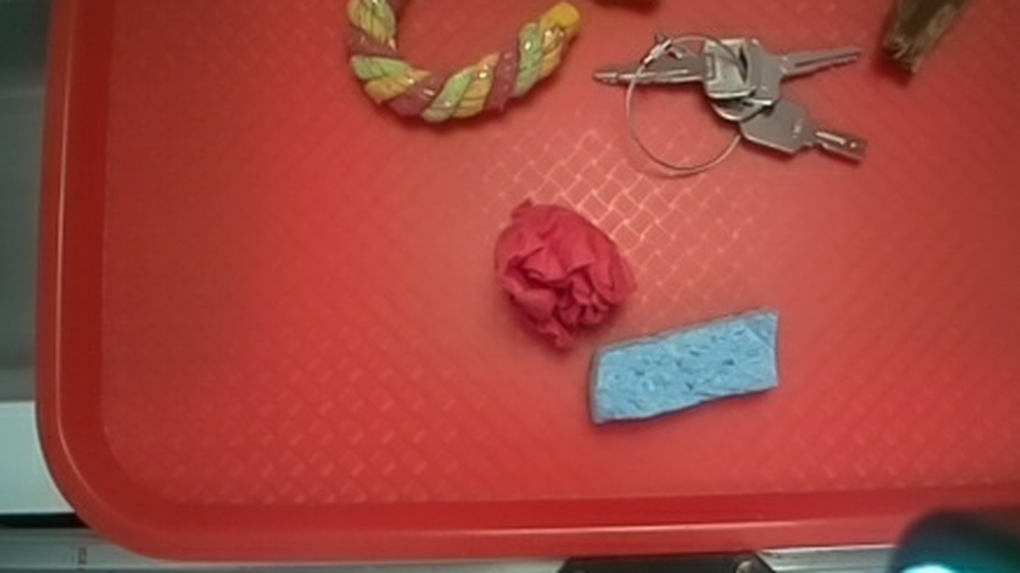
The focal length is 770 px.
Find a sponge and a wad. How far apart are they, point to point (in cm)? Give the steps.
Sponge: at (688, 364), depth ≈ 26.7 cm
Wad: at (562, 271), depth ≈ 24.9 cm
Gap in the image plane ≈ 5.2 cm
Depth gap = 26.7 - 24.9 = 1.8 cm
Straight-line distance = √(gap in the image plane² + depth gap²) = √(5.2² + 1.8²) = 5.5 cm
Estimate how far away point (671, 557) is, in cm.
27.2
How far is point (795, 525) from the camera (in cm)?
27.3
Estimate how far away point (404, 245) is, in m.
0.289
